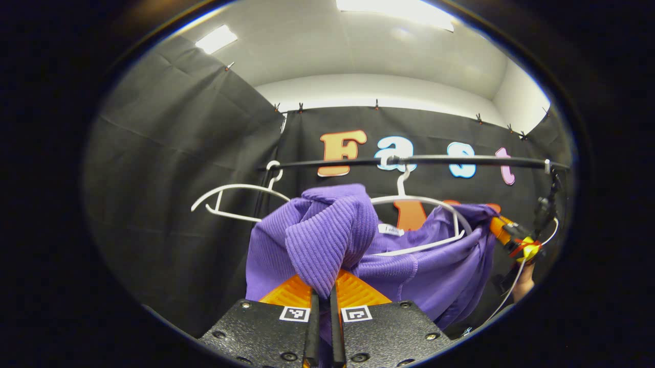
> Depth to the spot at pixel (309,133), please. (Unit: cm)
roughly 101.9 centimeters
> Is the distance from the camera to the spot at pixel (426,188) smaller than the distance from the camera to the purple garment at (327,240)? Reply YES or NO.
NO
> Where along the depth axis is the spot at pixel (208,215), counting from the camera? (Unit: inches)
roughly 22.7 inches
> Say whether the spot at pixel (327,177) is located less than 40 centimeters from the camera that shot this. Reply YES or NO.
NO
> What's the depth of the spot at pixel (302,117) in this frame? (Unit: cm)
roughly 109.6 centimeters
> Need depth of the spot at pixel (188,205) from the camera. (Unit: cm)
roughly 48.2 centimeters
